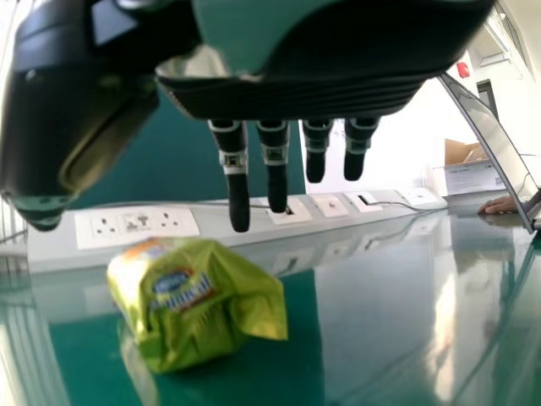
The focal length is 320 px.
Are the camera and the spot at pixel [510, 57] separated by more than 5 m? no
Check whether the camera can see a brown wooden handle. no
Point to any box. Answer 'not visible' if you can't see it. [472, 177]
